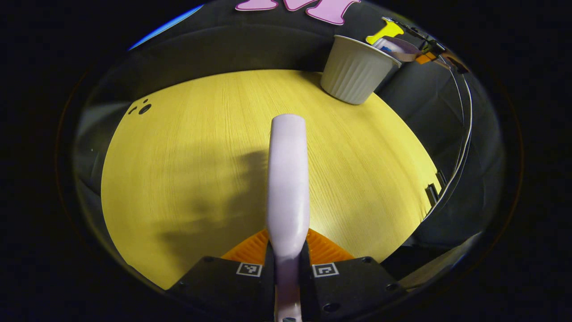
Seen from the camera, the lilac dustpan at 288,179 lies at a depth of 113 mm.
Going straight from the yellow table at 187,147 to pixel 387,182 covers 417 mm.
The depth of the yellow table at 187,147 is 219 mm.
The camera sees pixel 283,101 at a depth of 325 mm.
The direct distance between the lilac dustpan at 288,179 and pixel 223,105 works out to 284 mm.
